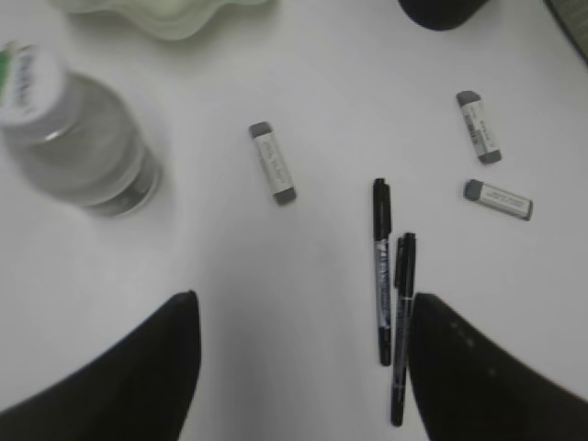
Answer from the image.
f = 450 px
[request] i need the depth for the surface at (278,209)
Use millimeters. Digits only.
[reply] 343
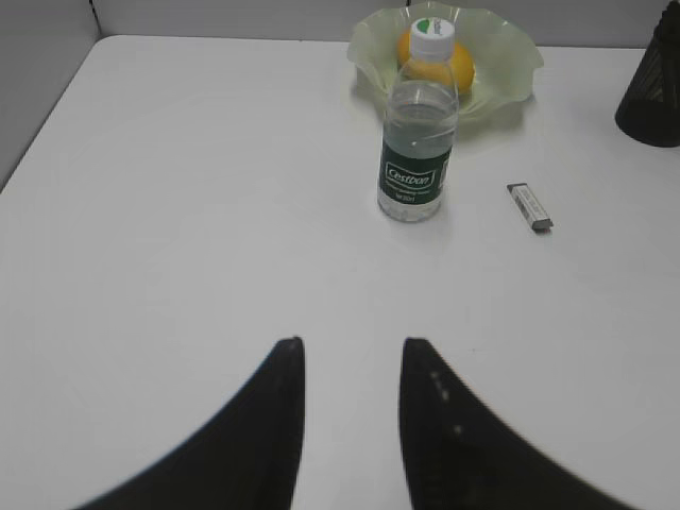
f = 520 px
[request] i need the depth for the surface at (150,355)
Use millimeters. Digits only.
[reply] 382
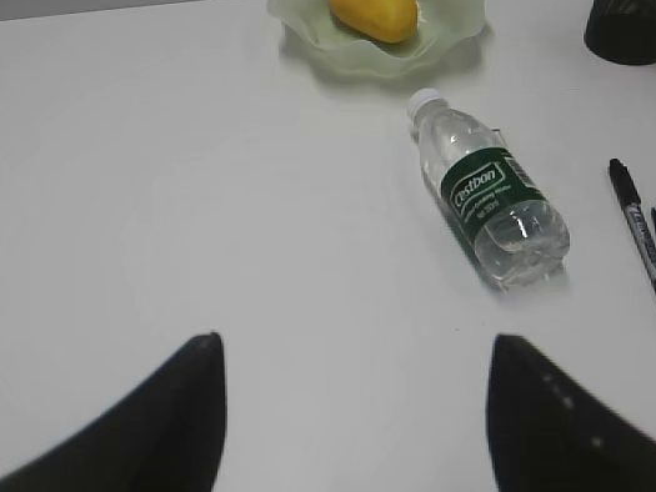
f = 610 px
[request] i need the depth for the surface at (481,51)
Use millimeters. Digits only.
[reply] 586
